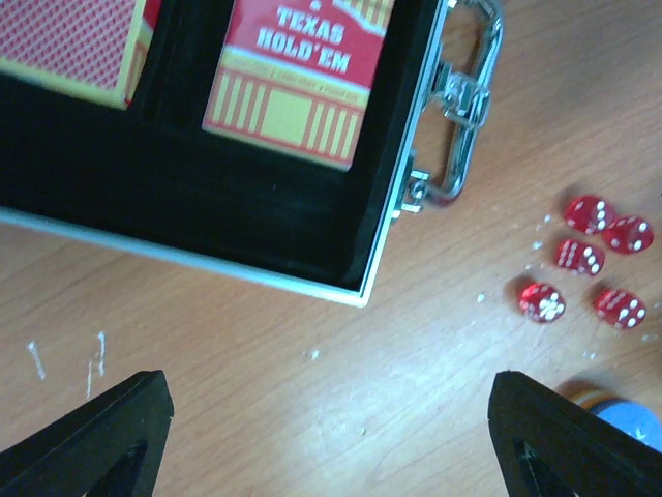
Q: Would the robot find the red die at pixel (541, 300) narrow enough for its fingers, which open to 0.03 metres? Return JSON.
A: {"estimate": true}
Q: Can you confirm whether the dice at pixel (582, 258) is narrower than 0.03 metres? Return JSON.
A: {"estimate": true}
